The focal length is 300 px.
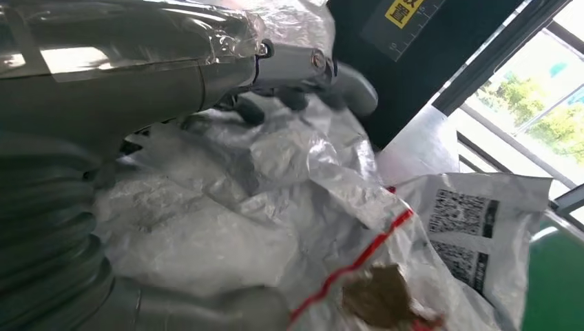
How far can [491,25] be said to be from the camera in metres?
0.24
